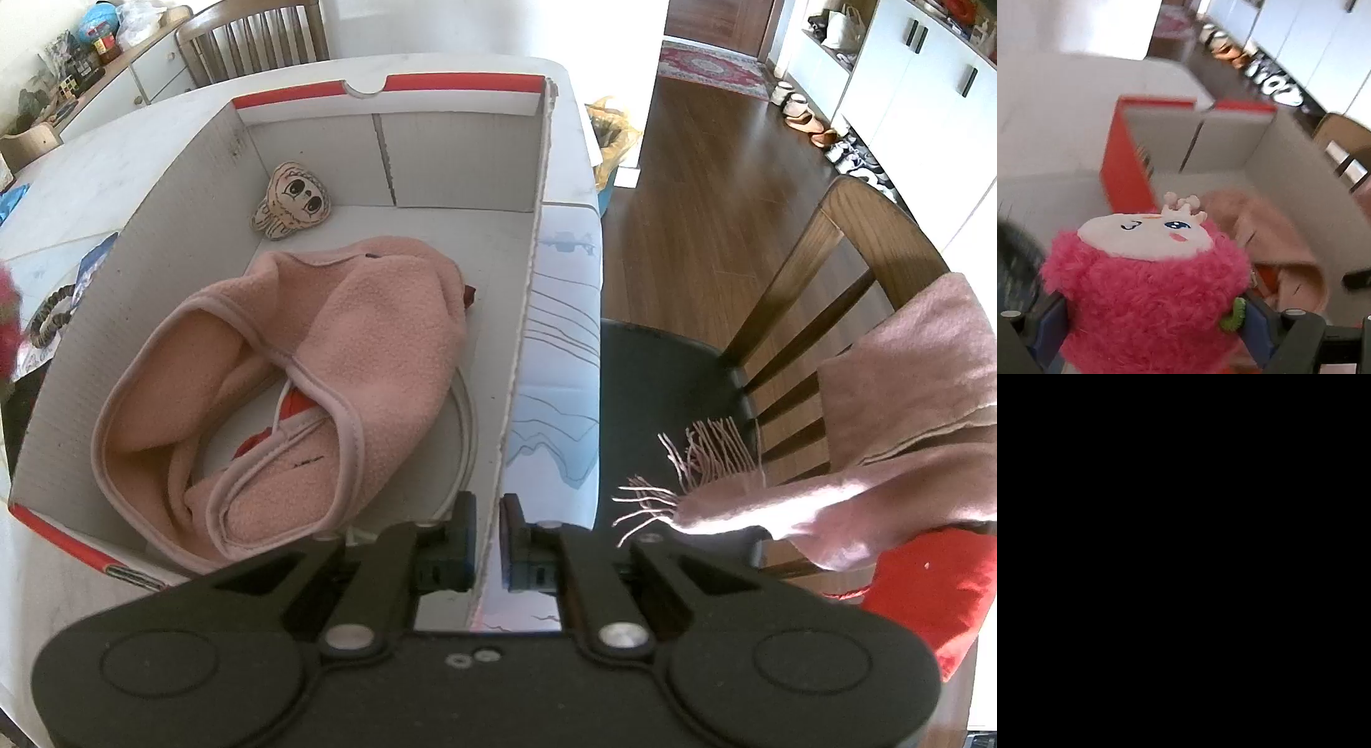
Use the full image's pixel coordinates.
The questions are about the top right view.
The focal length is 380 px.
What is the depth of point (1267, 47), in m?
2.384
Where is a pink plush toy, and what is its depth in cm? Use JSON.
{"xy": [1149, 304], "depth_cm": 11.9}
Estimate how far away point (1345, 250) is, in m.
0.356
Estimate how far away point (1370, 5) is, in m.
1.589
